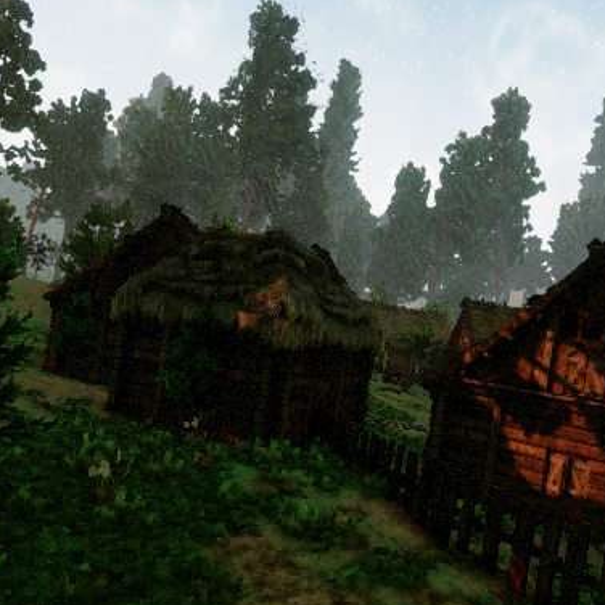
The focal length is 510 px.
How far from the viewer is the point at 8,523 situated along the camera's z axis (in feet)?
22.9

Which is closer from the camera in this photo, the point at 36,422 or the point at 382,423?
the point at 36,422

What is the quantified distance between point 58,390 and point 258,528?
12776 millimetres

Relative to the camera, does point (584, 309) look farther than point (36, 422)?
Yes

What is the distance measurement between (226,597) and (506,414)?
11357mm

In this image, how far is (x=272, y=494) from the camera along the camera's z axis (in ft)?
30.0

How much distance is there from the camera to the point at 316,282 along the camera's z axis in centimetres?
1638

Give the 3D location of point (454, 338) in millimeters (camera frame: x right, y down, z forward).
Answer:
(13450, 3277, 43927)

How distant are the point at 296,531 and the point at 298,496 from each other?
5.22 feet

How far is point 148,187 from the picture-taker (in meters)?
80.8

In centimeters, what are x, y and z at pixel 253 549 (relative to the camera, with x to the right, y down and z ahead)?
(-65, 342, 691)

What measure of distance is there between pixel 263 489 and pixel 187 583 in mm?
3602

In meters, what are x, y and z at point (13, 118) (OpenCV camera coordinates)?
(-32.39, -20.55, 63.67)

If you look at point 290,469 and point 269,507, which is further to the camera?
point 290,469

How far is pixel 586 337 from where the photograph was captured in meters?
22.5

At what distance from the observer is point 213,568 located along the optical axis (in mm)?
6230

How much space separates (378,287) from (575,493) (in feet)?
210

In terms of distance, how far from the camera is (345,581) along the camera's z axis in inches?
245

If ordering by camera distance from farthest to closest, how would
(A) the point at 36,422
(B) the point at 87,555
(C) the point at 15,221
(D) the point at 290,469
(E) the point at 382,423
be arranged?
1. (C) the point at 15,221
2. (E) the point at 382,423
3. (D) the point at 290,469
4. (A) the point at 36,422
5. (B) the point at 87,555

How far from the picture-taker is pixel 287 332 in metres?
13.6

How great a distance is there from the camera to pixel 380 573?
648cm

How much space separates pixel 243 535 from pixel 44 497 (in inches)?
120

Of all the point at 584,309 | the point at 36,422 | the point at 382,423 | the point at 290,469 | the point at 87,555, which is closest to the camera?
the point at 87,555
